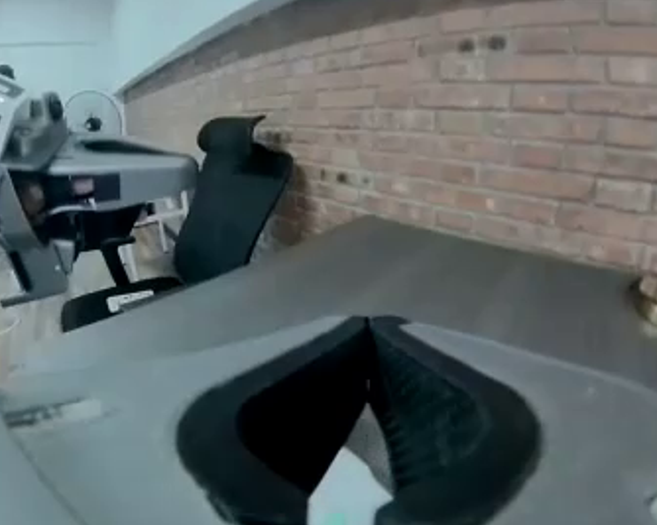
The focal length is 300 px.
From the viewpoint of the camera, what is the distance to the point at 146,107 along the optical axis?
2.456m

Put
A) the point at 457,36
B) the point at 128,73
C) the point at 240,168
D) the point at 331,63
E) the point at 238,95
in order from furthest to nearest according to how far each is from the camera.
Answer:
the point at 128,73
the point at 238,95
the point at 240,168
the point at 331,63
the point at 457,36

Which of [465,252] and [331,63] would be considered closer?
[465,252]

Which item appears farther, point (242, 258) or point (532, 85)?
point (242, 258)

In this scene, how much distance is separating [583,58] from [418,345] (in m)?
0.647

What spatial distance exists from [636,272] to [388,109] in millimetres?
707

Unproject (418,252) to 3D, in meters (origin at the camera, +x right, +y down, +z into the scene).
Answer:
(0.191, -0.016, 0.627)

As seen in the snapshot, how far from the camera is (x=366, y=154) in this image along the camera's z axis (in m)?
0.807

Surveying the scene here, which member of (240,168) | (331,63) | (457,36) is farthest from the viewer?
(240,168)

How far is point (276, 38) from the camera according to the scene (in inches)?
35.37

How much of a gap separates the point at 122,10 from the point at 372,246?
3.721 m

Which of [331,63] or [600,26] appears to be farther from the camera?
[331,63]

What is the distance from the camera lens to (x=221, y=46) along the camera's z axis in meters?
1.177

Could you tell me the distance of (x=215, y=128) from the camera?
103.6 centimetres

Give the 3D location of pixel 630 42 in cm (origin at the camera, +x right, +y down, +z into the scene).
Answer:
(55.1, -35.5, 26.8)

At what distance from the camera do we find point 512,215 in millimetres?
586

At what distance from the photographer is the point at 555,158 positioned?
471mm

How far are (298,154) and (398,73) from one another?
49.5 centimetres

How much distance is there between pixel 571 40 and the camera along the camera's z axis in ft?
1.120

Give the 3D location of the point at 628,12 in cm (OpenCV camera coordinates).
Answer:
(54.7, -40.7, 24.0)

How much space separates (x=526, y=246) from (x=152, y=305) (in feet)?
2.448

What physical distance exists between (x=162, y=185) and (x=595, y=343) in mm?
534

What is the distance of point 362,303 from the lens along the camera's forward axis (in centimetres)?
49.2
